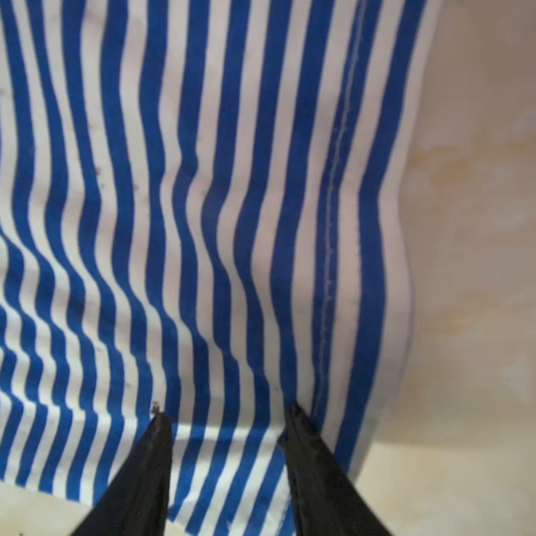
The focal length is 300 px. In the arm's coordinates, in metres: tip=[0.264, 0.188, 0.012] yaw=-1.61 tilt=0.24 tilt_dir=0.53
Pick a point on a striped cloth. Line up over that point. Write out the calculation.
Striped cloth: at (106, 228)
Spot straight below the gripper: (234, 417)
Gap right in the image ≈ -0.037 m
Gap up in the image ≈ 0.060 m
Image right, in the arm's axes = (cos(yaw), sin(yaw)) = (cos(-1.61), sin(-1.61)) = (-0.039, -0.999)
Image up, in the arm's axes = (-sin(yaw), cos(yaw)) = (0.999, -0.039)
Move = gap right · image right + gap up · image up = -0.037 · (-0.039, -0.999) + 0.060 · (0.999, -0.039) = (0.061, 0.035) m
Target = tip + move = (0.264, 0.188) + (0.061, 0.035) = (0.325, 0.223) m
Length of the move = √(0.061² + 0.035²) = 0.070 m
Lined up already (within 0.02 m)? 0.070 ≥ 0.02, so no
